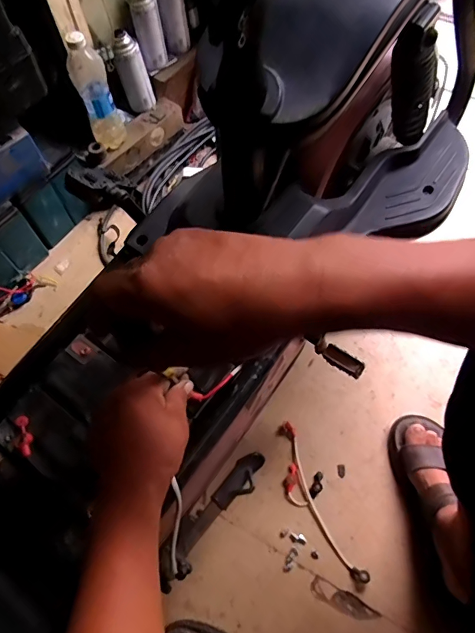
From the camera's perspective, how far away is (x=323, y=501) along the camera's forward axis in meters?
0.750

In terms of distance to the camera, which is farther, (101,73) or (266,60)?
(101,73)

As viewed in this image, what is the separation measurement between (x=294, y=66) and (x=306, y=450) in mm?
603

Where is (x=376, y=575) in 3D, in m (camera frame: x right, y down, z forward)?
(0.219, 0.409, 0.703)

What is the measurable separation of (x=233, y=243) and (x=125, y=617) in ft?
0.799

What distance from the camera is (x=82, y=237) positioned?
1.018 meters

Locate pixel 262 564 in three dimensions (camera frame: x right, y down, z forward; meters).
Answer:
(0.040, 0.397, 0.713)

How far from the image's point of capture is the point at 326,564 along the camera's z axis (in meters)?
0.709

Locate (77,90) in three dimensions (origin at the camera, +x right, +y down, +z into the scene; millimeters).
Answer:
(-309, -436, 860)

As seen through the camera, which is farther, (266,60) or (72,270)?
(72,270)

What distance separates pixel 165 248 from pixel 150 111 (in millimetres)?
881

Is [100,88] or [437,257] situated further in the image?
[100,88]

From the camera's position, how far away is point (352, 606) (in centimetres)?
68.7

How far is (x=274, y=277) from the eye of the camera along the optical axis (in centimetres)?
24.0

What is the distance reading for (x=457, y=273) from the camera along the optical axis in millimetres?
244

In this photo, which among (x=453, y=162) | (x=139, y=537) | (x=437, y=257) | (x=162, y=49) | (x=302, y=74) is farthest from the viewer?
(x=162, y=49)

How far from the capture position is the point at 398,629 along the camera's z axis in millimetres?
668

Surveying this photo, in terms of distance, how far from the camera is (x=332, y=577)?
0.702 meters

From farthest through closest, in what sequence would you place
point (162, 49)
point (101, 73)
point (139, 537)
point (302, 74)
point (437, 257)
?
point (162, 49)
point (101, 73)
point (302, 74)
point (139, 537)
point (437, 257)

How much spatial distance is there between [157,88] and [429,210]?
0.706 m

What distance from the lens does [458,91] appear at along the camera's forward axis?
0.623 metres

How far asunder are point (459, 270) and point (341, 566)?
2.054 feet

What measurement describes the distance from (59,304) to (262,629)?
70.5cm
